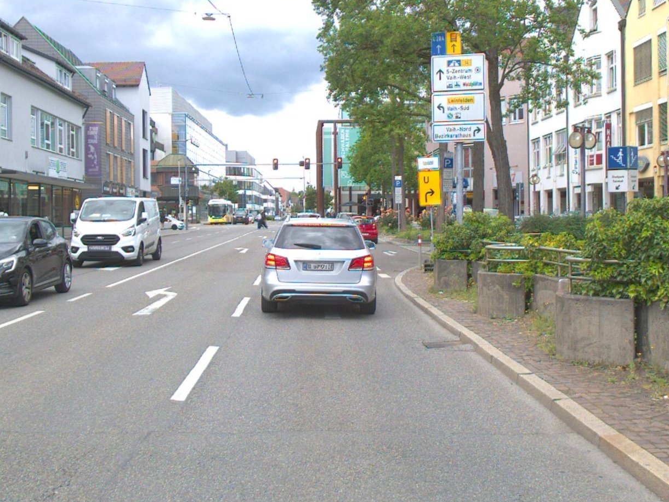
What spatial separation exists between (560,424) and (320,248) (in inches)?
270

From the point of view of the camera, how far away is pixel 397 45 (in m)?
26.8

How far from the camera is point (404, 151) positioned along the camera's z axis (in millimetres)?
74277

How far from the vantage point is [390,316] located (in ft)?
45.7

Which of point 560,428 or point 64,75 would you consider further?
point 64,75

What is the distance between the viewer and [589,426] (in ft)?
21.0

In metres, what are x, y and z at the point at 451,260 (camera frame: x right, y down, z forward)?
(2.27, 0.17, 17.25)

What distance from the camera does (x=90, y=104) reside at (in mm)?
58454

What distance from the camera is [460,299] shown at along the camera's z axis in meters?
15.6

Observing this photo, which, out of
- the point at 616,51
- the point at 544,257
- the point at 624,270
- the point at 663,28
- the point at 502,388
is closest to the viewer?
the point at 502,388

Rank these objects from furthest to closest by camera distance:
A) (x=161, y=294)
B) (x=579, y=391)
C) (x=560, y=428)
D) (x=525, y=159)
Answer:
(x=525, y=159) > (x=161, y=294) > (x=579, y=391) > (x=560, y=428)

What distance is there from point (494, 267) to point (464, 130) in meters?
12.0

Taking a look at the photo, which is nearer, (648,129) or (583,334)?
(583,334)

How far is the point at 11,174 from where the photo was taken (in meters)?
38.1

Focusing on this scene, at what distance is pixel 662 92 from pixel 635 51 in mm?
4256

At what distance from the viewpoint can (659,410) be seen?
264 inches

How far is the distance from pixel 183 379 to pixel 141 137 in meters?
67.1

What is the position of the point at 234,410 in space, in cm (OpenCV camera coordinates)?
(-79, 119, 700)

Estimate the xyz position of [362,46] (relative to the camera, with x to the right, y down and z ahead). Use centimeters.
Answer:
(88, -618, 2791)

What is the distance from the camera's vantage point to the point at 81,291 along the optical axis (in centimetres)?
1735

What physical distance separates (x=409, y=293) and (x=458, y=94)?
9134 millimetres

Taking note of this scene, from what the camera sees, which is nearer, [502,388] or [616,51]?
[502,388]

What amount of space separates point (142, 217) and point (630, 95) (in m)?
32.3
